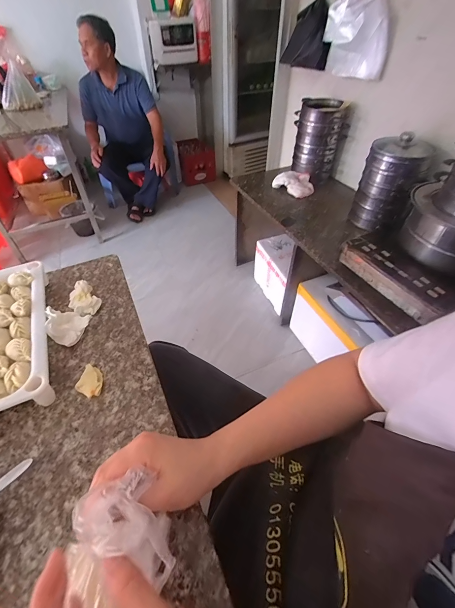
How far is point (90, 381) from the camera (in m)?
0.368
